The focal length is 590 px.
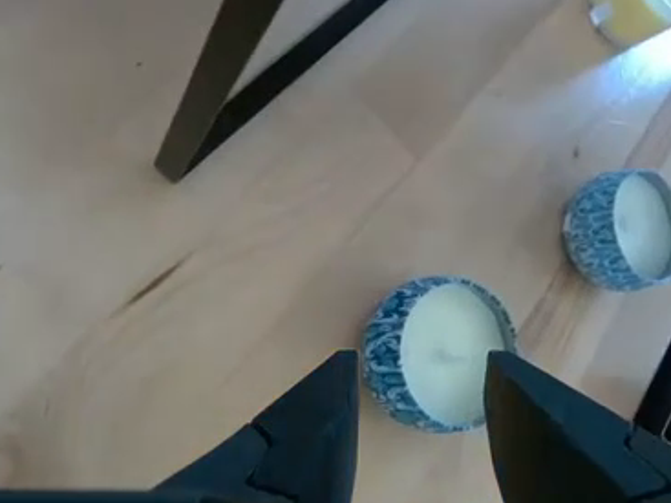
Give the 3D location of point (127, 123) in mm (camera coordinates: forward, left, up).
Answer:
(222, 76, 47)

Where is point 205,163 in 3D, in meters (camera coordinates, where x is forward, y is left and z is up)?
(0.233, 0.050, 0.034)

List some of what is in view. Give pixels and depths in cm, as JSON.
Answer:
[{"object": "blue-patterned candle tin", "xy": [437, 353], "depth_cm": 22.9}]

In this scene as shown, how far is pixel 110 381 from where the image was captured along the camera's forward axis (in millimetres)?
205

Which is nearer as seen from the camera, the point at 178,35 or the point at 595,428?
the point at 595,428

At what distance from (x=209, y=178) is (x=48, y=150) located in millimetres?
56

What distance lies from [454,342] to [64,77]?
0.572ft

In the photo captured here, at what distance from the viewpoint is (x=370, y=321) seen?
0.776 feet

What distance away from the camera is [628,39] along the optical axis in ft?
1.148

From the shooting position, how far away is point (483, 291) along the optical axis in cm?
23.8

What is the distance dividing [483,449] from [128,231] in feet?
0.595

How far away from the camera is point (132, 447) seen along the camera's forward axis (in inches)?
8.03

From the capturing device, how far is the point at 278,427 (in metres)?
0.073

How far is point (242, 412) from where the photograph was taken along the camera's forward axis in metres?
0.222

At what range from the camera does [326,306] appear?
24.5 centimetres

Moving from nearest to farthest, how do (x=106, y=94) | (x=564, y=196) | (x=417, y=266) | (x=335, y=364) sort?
(x=335, y=364) → (x=106, y=94) → (x=417, y=266) → (x=564, y=196)

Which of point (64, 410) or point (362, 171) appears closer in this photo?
point (64, 410)

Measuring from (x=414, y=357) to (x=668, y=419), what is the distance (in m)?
0.181
